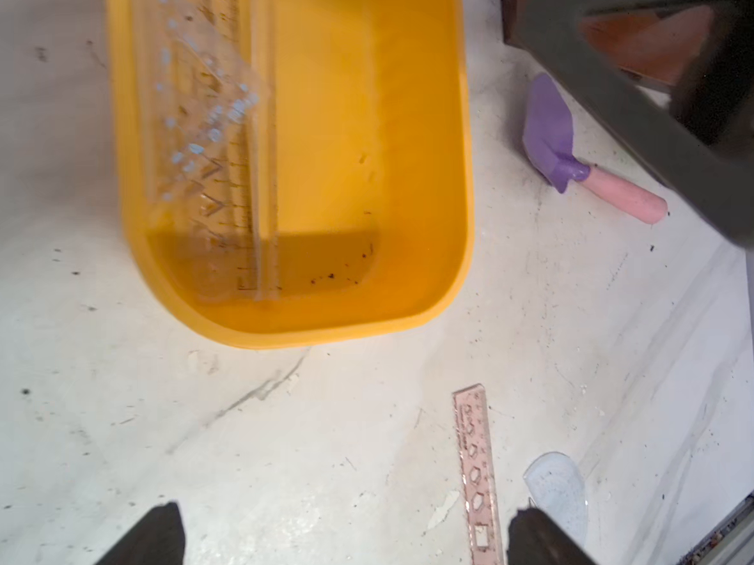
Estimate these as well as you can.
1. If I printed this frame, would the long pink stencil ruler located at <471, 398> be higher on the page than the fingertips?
yes
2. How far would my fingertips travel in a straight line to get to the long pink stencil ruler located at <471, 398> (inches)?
9.2
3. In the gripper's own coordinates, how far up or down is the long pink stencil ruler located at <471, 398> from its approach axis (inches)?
down by 4.7
